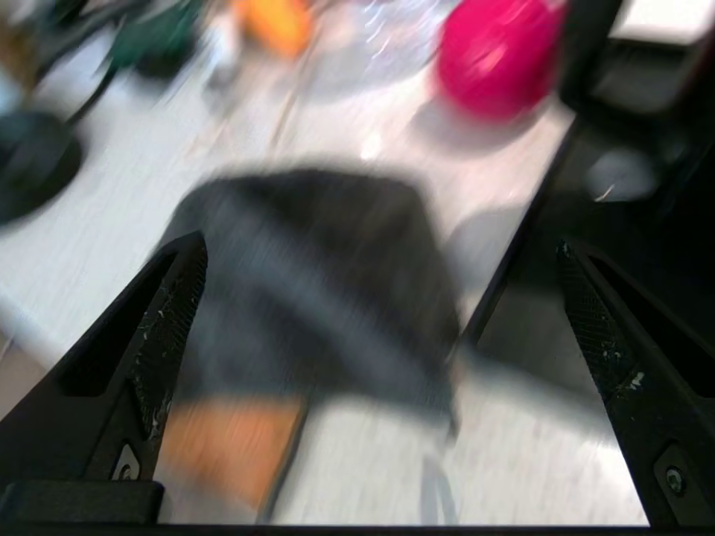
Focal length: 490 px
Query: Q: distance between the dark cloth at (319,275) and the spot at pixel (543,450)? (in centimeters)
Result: About 12.3 cm, straight-line.
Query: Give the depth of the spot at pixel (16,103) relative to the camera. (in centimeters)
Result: It's about 40.3 cm away.
